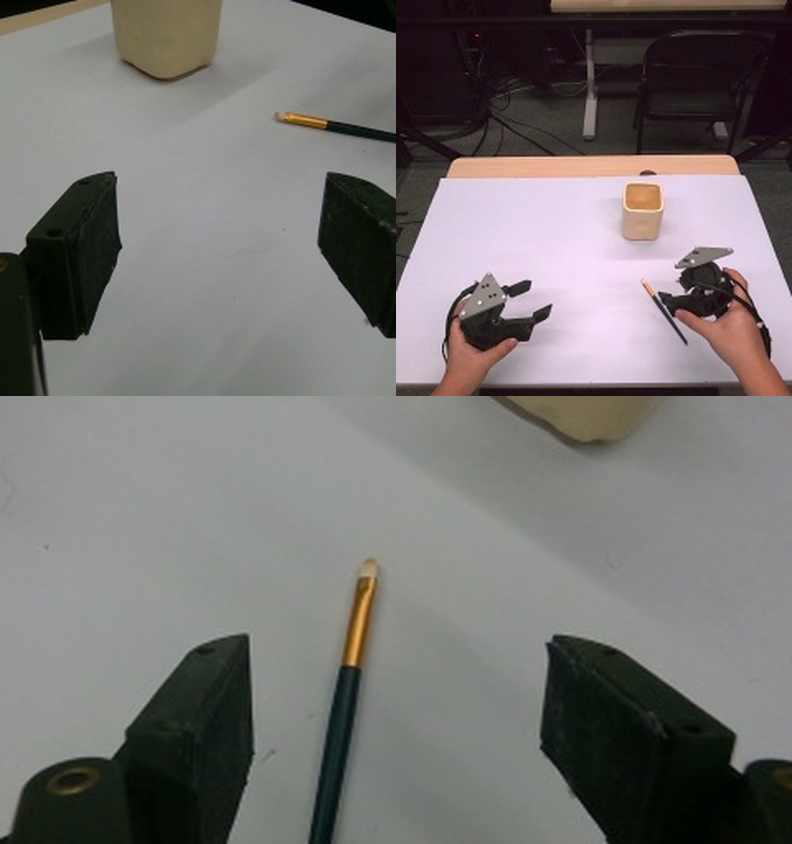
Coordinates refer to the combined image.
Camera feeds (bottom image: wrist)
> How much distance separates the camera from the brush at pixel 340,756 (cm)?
17.6
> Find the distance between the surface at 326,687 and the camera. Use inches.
7.5
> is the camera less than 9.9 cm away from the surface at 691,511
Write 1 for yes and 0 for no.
0
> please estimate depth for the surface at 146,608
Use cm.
19.4
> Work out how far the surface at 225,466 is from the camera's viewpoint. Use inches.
8.7
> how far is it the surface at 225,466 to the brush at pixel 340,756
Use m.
0.127
